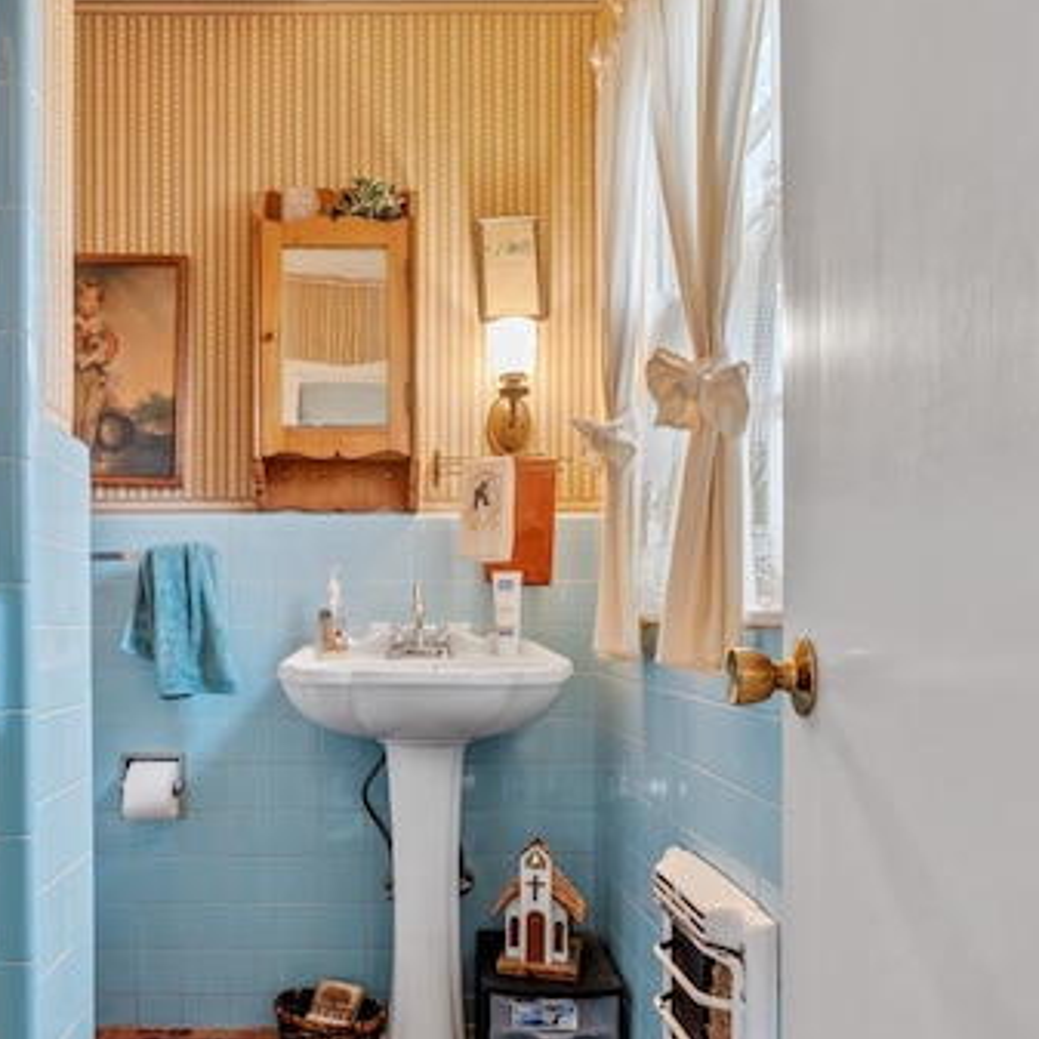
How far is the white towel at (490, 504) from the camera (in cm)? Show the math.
Edges: (488, 456), (485, 564)
Real size ≈ 25.9 cm
Size in pixels = sqrt((488 - 485)^2 + (564 - 456)^2) = 108 px
Focal length ≈ 970 px
Distance from the camera = focal length * real size / size in pixels = 970 * 25.9 / 108 = 232.6 cm
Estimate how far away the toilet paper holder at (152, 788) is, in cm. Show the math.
Edges: (152, 753), (152, 822)
Real size ≈ 17.2 cm
Size in pixels = 822 - 753 = 69 px
Distance from the camera = focal length * real size / size in pixels = 970 * 17.2 / 69 = 241.8 cm
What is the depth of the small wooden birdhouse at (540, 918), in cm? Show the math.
Edges: (542, 839), (530, 977)
Real size ≈ 30.2 cm
Size in pixels = sqrt((542 - 530)^2 + (977 - 839)^2) = 139 px
Distance from the camera = focal length * real size / size in pixels = 970 * 30.2 / 139 = 210.7 cm
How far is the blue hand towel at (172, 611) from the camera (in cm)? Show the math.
Edges: (179, 543), (179, 699)
Real size ≈ 37.9 cm
Size in pixels = 699 - 543 = 156 px
Distance from the camera = focal length * real size / size in pixels = 970 * 37.9 / 156 = 235.7 cm
